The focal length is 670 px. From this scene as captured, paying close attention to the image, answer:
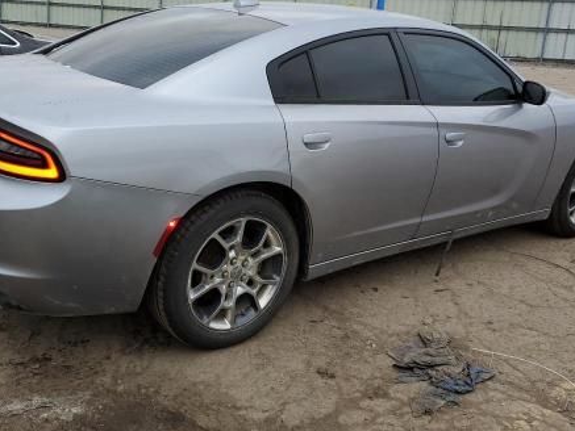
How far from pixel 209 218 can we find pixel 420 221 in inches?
55.8

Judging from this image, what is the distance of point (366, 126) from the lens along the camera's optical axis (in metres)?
3.27

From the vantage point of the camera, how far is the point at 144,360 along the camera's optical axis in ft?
9.70

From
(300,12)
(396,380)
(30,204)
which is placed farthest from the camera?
(300,12)

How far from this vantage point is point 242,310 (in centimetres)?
316

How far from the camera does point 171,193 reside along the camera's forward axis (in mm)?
2598

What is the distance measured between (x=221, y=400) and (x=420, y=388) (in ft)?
2.80

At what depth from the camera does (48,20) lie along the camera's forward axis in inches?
1096

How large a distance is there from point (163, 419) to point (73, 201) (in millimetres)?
901

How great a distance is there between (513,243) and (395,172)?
68.1 inches

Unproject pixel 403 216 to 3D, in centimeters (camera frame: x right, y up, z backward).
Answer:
(61, 0, -360)

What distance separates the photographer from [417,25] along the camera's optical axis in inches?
149

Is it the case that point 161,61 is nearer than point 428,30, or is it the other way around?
point 161,61

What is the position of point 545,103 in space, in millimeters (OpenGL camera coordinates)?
(1628, 714, -4312)

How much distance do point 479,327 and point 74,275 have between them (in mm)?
2071

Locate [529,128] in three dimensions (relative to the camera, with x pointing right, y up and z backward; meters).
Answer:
(1.47, 0.54, -4.16)

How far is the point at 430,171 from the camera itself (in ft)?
11.8

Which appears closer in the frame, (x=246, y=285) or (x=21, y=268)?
(x=21, y=268)

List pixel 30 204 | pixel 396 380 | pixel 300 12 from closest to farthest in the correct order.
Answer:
pixel 30 204 → pixel 396 380 → pixel 300 12

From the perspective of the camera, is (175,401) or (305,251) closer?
(175,401)

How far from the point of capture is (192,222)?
2727 mm

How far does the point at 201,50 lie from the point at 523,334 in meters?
2.13

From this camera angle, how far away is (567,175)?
182 inches
